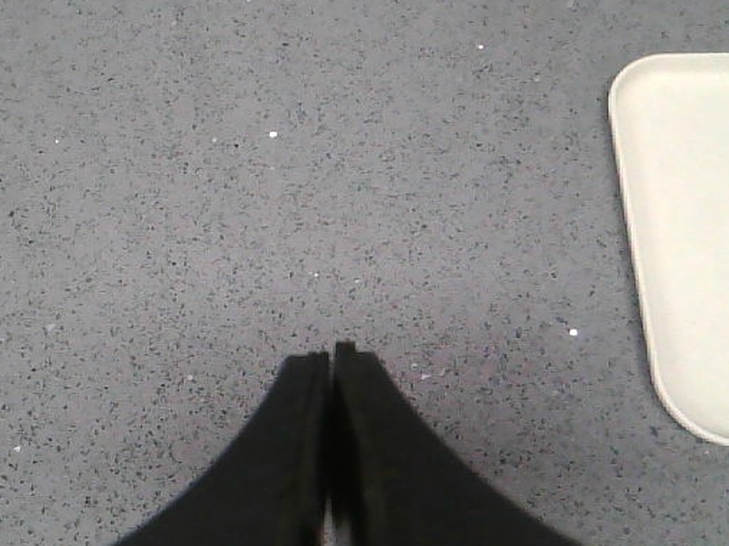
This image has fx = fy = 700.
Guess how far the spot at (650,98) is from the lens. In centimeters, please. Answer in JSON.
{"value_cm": 42.0}
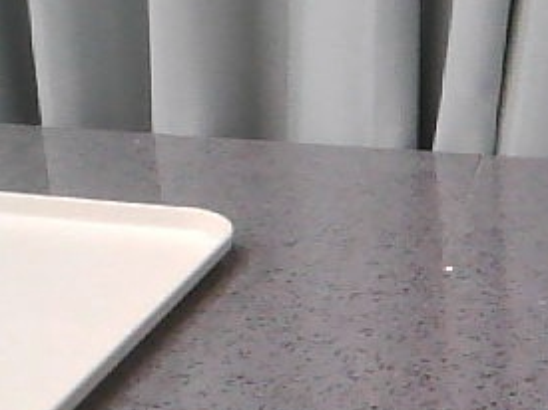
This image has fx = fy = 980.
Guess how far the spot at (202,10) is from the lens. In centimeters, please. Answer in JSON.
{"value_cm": 67.5}
